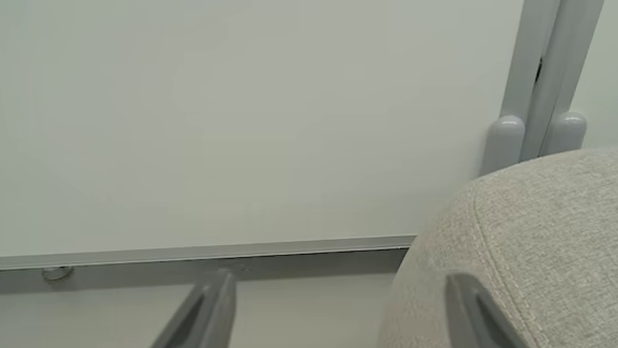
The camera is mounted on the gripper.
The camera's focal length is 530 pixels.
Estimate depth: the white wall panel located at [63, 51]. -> about 20.3 inches
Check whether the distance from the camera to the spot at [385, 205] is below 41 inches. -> yep
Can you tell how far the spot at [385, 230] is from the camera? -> about 25.6 inches
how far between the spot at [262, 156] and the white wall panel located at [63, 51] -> about 8.6 inches
